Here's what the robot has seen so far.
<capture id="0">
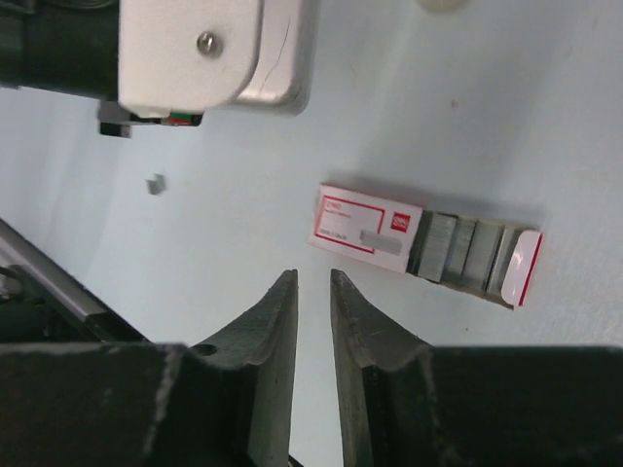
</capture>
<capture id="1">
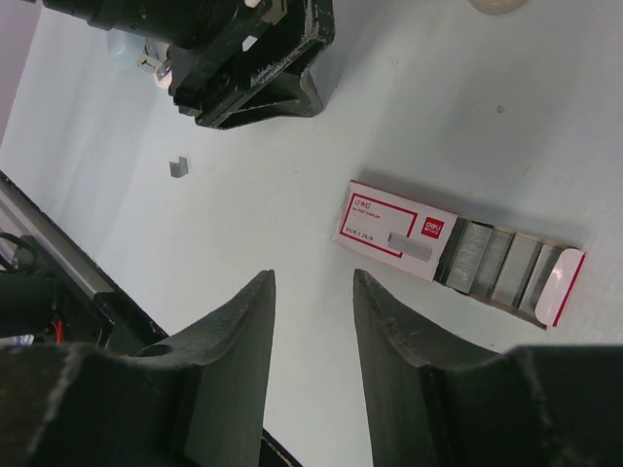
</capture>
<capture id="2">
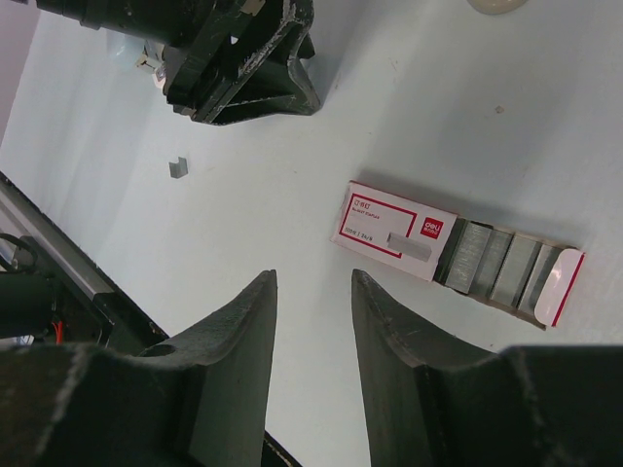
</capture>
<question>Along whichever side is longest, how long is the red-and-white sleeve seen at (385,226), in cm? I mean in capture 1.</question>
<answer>6.2</answer>
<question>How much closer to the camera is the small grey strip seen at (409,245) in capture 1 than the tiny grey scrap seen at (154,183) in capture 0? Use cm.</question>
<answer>11.9</answer>
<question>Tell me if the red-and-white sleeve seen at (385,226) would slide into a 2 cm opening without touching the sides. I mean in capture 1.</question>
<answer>Nope</answer>
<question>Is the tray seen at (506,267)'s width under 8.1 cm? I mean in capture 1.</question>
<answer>Yep</answer>
